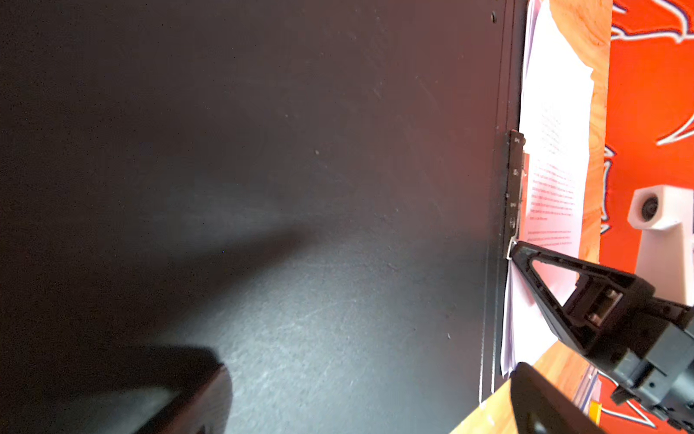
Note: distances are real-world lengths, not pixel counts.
Input: Any idea how far the point at column 289, row 135 is from the point at column 691, row 33? Write numbers in words.
Output: Seventy-one centimetres
Input: Under 12 centimetres from the camera, the point at column 217, row 36? Reply YES or NO.
Output: YES
Input: How far does the point at column 451, row 343 lie from the point of view of this shot? Write numbers in words.
Output: Nineteen centimetres
Input: What is the distance between the point at column 451, row 343 and the point at column 263, row 116, measured point to point? Write numbers in words.
Output: Eighteen centimetres
Input: What depth would a depth sensor at the camera report for the point at column 691, row 33? Write numbers in words.
Output: Forty-three centimetres
